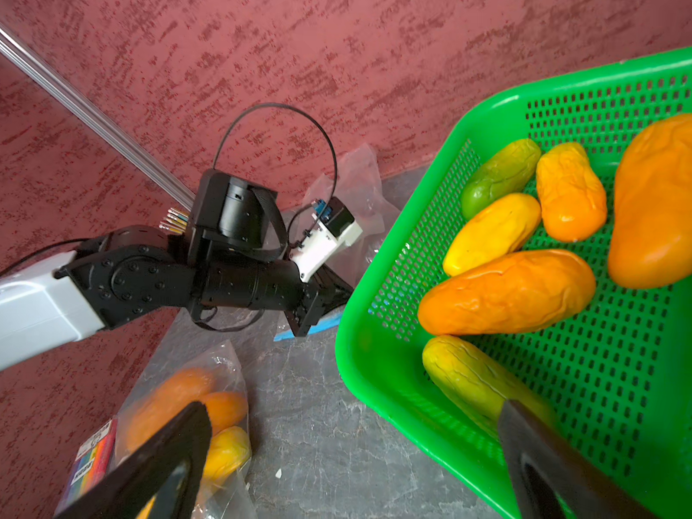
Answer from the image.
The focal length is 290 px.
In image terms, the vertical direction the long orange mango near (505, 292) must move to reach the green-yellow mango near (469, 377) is down.
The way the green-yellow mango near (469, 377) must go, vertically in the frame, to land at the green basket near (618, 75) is up.
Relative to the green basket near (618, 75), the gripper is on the left.
